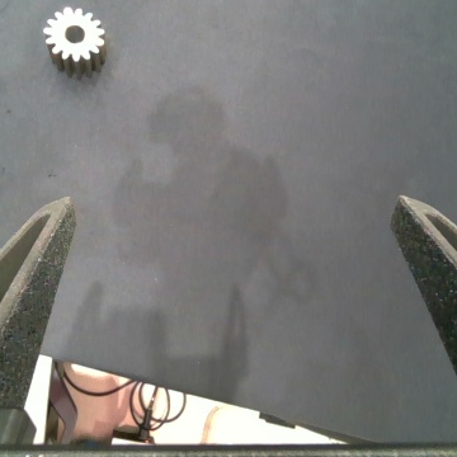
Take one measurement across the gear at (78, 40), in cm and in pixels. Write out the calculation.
Actual span ≈ 4.1 cm
Edge pixels: (50, 50), (104, 32)
Span in the image = √((104 − 50)² + (50 − 32)²) = 57 px
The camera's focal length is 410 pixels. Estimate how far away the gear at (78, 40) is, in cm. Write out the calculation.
Distance from the camera = focal length × actual span ÷ span in the image = 410 × 4.1 ÷ 57 = 29.5 cm
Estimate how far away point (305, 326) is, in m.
0.32
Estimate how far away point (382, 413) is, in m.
0.33
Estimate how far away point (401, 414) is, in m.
0.33
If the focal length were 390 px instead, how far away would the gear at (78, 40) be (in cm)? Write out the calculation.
Distance from the camera = focal length × actual span ÷ span in the image = 390 × 4.1 ÷ 57 = 28.1 cm
